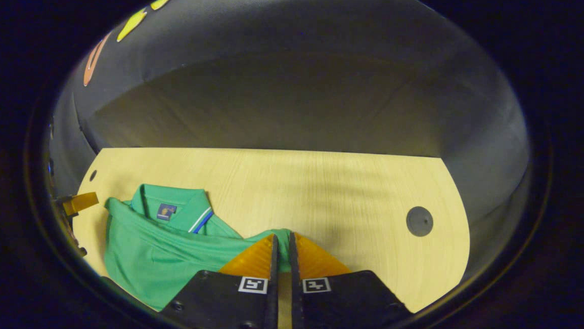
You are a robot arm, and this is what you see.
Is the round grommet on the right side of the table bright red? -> No, it is dark grey.
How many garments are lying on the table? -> One garment
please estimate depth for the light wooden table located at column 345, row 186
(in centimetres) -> About 21.7 centimetres.
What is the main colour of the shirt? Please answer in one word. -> Green
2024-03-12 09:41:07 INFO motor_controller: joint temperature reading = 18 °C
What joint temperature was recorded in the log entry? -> 18 °C
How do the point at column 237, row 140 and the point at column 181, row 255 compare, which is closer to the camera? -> The point at column 181, row 255.
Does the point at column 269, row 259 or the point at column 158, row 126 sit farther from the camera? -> The point at column 158, row 126.
